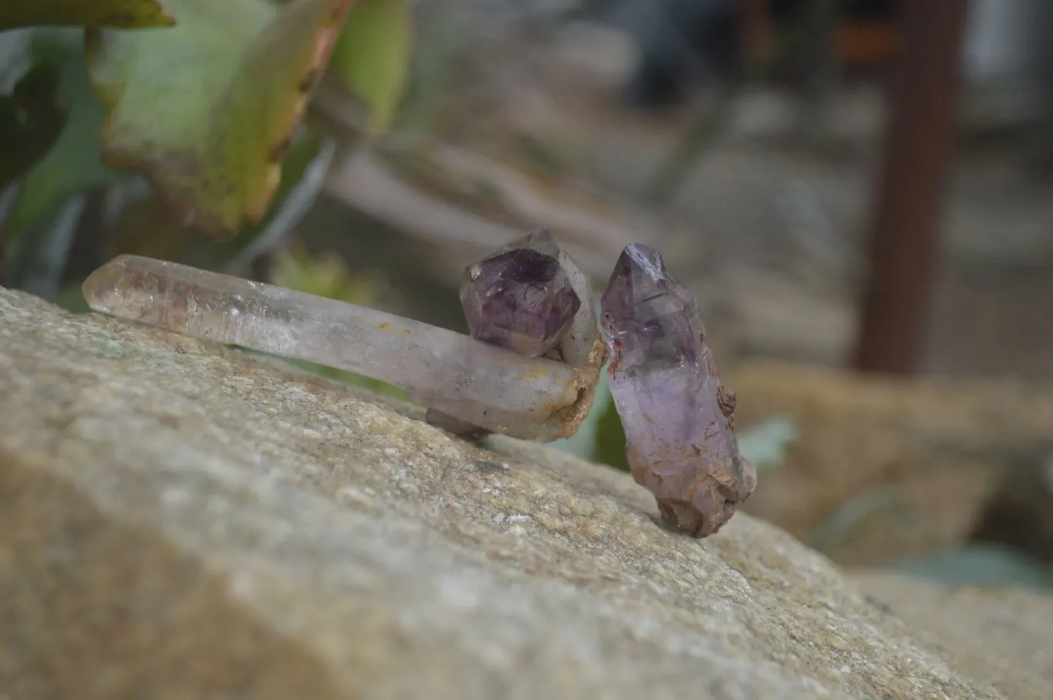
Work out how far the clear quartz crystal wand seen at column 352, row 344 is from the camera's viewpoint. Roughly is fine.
About 17 centimetres from the camera.
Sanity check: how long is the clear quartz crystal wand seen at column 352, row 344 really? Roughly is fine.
My estimate is 6 centimetres.
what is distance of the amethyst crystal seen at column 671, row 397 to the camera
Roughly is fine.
It's 17 centimetres away.
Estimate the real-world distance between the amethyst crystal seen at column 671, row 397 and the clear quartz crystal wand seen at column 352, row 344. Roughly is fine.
It's about 4 centimetres.
